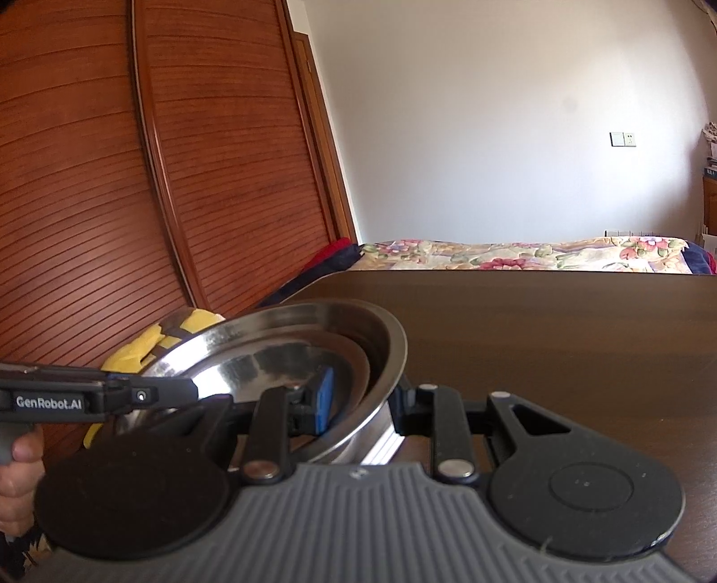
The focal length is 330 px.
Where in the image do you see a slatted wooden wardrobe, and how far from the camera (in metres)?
(90,180), 0.629 metres

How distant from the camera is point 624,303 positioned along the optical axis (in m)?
0.266

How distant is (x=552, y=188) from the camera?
1.684 metres

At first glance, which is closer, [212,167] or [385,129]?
[212,167]

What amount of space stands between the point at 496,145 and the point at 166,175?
1775mm

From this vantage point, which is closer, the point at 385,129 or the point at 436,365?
the point at 436,365

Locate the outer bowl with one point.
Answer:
(386, 341)

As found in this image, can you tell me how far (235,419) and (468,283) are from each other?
1.215 feet

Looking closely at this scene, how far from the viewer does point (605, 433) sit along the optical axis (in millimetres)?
151

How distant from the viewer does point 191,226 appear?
2.949 ft

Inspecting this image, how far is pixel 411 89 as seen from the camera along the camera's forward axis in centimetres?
185.7

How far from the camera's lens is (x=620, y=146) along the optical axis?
1331 millimetres

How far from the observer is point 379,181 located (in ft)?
7.492

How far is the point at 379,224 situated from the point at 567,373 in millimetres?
2309

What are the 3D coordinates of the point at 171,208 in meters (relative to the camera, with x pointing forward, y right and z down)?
(0.825, -0.552, -0.258)

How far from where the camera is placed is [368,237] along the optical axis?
253.2cm

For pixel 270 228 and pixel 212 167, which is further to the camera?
pixel 270 228

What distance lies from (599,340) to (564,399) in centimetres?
8.5

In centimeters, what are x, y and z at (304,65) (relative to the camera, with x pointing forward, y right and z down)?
(122.1, -26.5, -104.7)
